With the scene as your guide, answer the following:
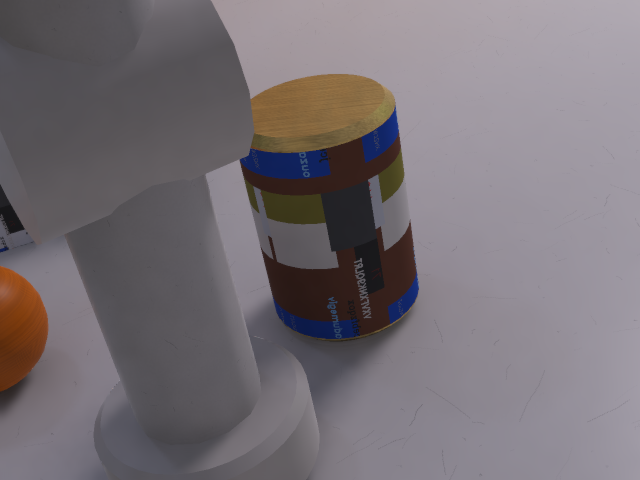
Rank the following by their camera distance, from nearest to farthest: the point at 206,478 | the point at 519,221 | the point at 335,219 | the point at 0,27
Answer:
the point at 0,27
the point at 206,478
the point at 335,219
the point at 519,221

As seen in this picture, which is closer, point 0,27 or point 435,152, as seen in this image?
point 0,27

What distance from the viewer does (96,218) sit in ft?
0.862

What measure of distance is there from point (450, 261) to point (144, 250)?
0.714 feet

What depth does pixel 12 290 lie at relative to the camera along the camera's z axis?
403mm

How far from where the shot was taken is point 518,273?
43.2 centimetres

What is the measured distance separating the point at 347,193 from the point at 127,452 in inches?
5.42

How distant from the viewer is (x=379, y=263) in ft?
1.273

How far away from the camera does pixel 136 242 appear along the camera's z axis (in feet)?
0.890

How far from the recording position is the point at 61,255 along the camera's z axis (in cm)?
52.5

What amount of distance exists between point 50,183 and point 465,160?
34.7cm

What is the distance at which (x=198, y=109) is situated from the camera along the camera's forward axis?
25.4 centimetres

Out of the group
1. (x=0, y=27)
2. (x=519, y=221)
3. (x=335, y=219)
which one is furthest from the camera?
(x=519, y=221)

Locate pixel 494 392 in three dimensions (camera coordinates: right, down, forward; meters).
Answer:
(0.075, 0.065, 0.365)

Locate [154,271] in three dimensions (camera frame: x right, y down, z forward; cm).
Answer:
(-5.4, 1.0, 27.9)

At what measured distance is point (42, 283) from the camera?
501mm

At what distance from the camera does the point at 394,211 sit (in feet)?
1.259

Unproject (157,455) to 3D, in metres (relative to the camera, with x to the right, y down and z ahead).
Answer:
(-0.061, 0.080, 0.317)

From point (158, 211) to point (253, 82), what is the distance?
46.4 centimetres

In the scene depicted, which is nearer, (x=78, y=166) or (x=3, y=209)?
(x=78, y=166)

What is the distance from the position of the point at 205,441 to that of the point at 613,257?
9.10 inches

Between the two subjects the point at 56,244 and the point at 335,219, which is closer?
the point at 335,219
